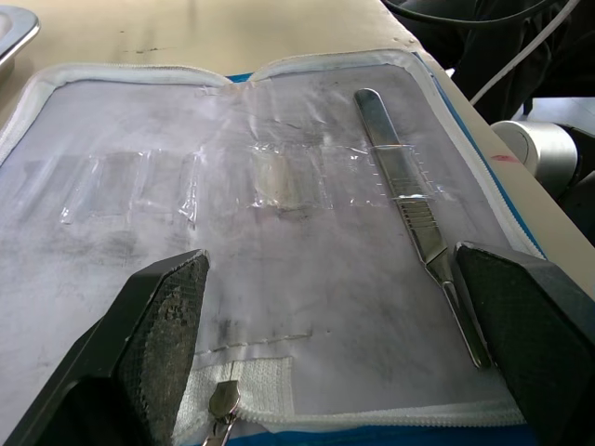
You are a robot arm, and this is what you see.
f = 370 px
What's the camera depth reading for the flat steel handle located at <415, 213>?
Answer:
113 mm
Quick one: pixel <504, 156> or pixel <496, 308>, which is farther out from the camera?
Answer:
Pixel <504, 156>
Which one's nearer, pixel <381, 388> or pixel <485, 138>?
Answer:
Pixel <381, 388>
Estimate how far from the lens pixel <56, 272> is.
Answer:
99 mm
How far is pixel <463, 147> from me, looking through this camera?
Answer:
131 mm
